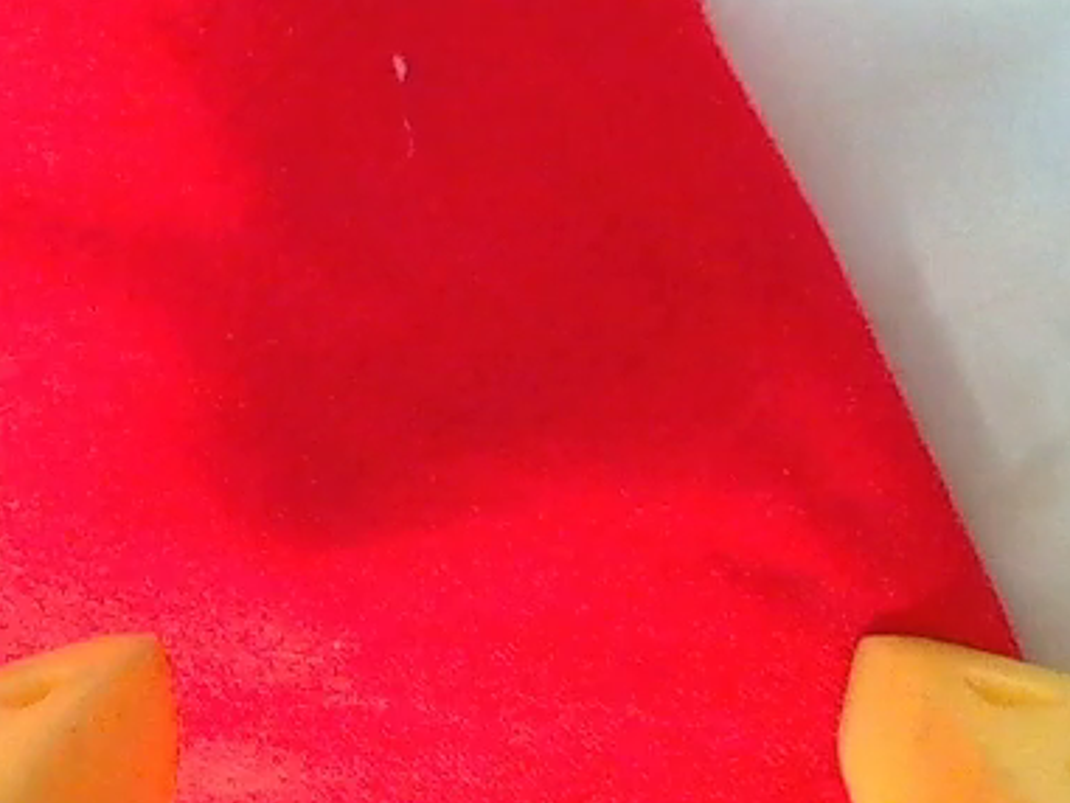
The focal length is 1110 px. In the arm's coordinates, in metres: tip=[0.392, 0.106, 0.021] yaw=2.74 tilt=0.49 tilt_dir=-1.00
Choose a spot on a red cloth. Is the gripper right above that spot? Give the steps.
Red cloth: pixel (206, 192)
Spot straight below the gripper: (563, 638)
Error right in the picture ~ -0.036 m
Error up in the picture ~ 0.040 m
Picture right, in the arm's axes = (cos(yaw), sin(yaw)) = (cos(2.74), sin(2.74)) = (-0.920, 0.391)
Picture up, in the arm's axes = (-sin(yaw), cos(yaw)) = (-0.391, -0.920)
Move = error right * picture right + error up * picture up = -0.036 * (-0.920, 0.391) + 0.040 * (-0.391, -0.920) = (0.017, -0.051) m
Target = tip + move = (0.392, 0.106) + (0.017, -0.051) = (0.409, 0.055) m
Length of the move = sqrt(0.017**2 + (-0.051)**2) = 0.054 m
Lined up (within 0.02 m)? 0.054 >= 0.02, so no
